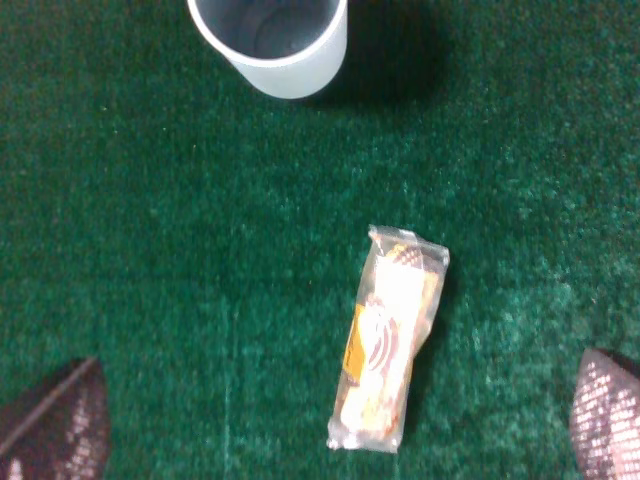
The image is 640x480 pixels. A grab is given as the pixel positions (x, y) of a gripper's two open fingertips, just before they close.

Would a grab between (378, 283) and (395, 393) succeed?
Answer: No

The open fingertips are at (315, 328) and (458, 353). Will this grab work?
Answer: Yes

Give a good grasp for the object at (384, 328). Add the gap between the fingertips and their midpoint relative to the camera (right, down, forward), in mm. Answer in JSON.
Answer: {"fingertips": [[332, 327], [442, 350]], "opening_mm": 68, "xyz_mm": [40, 60, 373]}

